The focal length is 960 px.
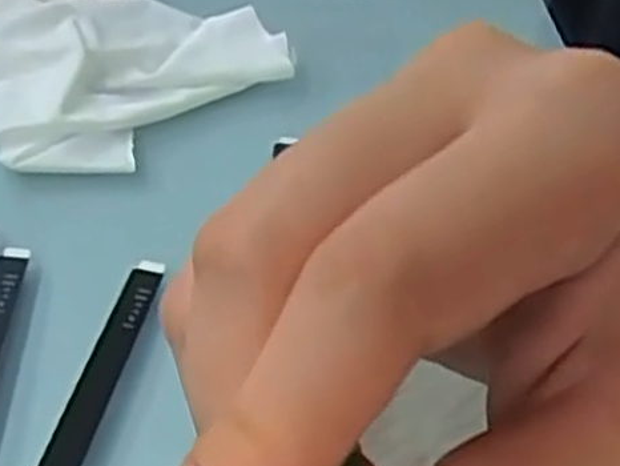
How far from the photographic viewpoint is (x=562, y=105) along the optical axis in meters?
0.131

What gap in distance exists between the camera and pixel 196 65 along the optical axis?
40.2 centimetres

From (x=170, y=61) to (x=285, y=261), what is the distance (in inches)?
11.43

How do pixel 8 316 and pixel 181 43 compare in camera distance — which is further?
pixel 181 43

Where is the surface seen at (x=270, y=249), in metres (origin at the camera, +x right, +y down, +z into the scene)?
(-0.005, 0.002, 0.125)

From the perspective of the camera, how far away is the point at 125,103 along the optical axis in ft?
1.252

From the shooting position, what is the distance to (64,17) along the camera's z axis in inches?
15.20

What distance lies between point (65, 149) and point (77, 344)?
10.0cm

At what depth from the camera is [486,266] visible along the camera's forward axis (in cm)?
12.1

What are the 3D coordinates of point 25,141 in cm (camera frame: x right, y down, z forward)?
(-10.3, -3.3, 34.6)

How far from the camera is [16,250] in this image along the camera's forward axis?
0.305 meters

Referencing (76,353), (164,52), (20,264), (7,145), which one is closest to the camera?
(76,353)

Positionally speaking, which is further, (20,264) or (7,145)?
(7,145)

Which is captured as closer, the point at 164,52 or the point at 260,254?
the point at 260,254

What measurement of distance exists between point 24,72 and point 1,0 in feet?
0.133

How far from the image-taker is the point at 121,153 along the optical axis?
0.356 metres

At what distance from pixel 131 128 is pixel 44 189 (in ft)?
0.156

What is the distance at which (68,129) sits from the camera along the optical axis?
0.353 meters

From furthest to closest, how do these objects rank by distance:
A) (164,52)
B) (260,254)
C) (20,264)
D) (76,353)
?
(164,52)
(20,264)
(76,353)
(260,254)

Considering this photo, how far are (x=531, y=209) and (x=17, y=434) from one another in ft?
0.550

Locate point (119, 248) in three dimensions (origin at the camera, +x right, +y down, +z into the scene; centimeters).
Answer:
(-6.3, 0.5, 31.6)

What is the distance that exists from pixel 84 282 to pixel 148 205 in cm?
4.8

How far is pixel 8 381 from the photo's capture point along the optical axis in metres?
0.261
